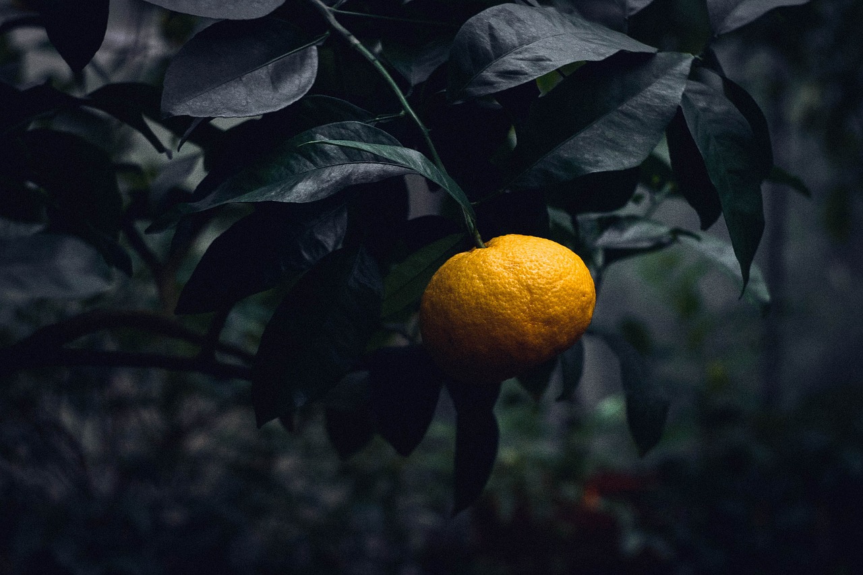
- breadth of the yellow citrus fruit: 7.6 cm
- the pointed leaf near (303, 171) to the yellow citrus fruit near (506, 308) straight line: 10.2 cm
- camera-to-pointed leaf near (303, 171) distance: 33.6 cm
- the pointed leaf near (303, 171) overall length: 10.0 cm
